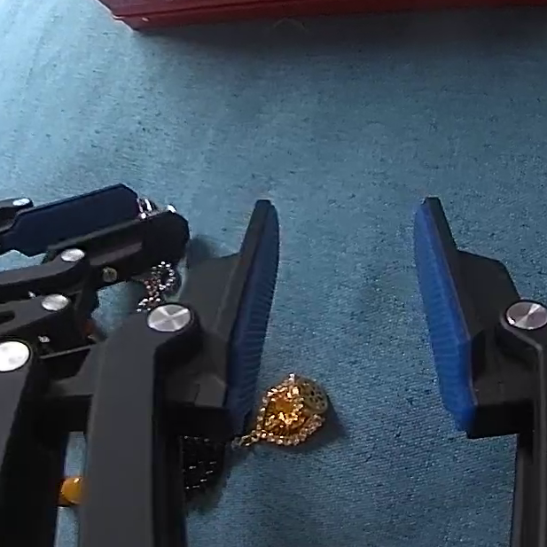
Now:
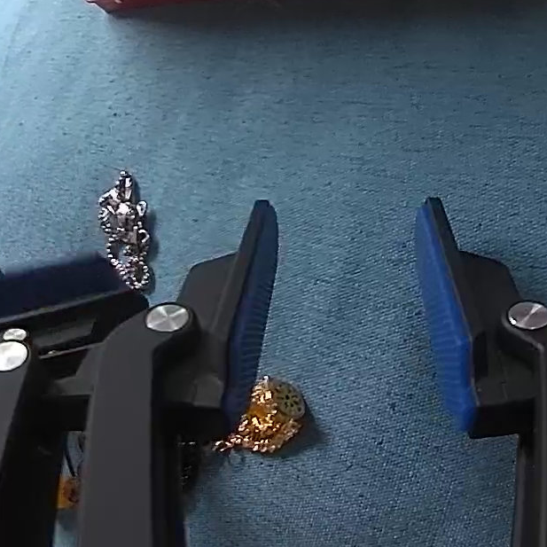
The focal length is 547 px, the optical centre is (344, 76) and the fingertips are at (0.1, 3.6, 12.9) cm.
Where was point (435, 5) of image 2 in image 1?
[454, 33]
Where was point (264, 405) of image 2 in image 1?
[291, 400]
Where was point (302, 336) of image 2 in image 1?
[327, 337]
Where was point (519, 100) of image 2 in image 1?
[529, 122]
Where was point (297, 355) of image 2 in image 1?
[321, 356]
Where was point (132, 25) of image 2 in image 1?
[159, 43]
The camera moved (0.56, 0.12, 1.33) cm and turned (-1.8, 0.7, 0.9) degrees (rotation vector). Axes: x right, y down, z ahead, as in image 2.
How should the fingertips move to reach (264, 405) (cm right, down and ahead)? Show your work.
Same point in image 1: (291, 400)
Lens distortion: large, but it has little effect on this depth
Corrected for the turn = (291, 400) rotated by (1.8, -0.7, -0.9) degrees = (290, 378)
Shift in y = 378 − 405 = -27 px
Pixels from centre = 378 − 76 = 302 px
Depth = (focal length × move down − pixels from centre × move ahead) / shift = (547 × 0.12 − 302 × 1.33) / (-27) = (65.64 − 401.66) / (-27) = -336.02 / (-27) = 12.4 cm
Right of the camera ≈ -2.1 cm
Down from the camera ≈ 8.7 cm
Offset = (right, down, depth) − fingertips = (-2.1, 8.7, 12.4) − (0.1, 3.6, 12.9) = (-2.2, 5.1, -0.5) cm
Between the fingers? no
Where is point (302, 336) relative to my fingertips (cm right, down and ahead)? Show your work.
Same point in image 1: (327, 337)
Lens distortion: too large to triangulate
Estimated depth ≈ 13.8 cm
Right of the camera ≈ -1.1 cm
Down from the camera ≈ 7.2 cm
Offset = (right, down, depth) − fingertips = (-1.1, 7.2, 13.8) − (0.1, 3.6, 12.9) = (-1.2, 3.6, 0.9) cm
Between the fingers? no
